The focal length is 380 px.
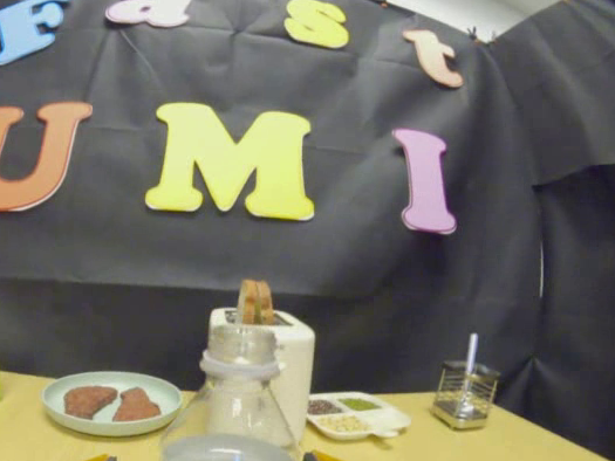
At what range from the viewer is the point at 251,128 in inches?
32.41

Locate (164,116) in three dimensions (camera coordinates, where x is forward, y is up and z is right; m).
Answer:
(0.767, 0.307, -0.293)

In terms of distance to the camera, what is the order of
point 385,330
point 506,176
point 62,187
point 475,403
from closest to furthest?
point 475,403 < point 62,187 < point 385,330 < point 506,176

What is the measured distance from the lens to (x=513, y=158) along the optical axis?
1.040m

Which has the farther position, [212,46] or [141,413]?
[212,46]

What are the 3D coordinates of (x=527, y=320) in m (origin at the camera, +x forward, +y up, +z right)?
(0.954, -0.244, 0.674)

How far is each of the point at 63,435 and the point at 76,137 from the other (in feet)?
2.227

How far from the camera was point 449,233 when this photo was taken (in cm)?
91.4

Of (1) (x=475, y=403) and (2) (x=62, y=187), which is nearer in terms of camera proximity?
(1) (x=475, y=403)

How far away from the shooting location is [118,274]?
0.656m

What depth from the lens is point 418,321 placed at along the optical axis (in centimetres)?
84.5

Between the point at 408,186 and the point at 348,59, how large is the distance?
45.6 cm

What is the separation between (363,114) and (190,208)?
1.717 feet

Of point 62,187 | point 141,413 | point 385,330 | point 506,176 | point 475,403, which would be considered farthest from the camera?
point 506,176

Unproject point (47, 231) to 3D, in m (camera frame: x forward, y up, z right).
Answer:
(0.623, 0.025, -0.504)

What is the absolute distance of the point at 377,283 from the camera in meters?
0.826

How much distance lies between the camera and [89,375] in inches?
19.67

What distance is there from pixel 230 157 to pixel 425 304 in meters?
0.582

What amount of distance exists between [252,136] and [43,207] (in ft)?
1.565

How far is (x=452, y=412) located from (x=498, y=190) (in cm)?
73.9

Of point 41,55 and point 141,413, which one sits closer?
point 141,413

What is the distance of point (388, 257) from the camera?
844 millimetres

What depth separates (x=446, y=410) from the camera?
1.757 ft
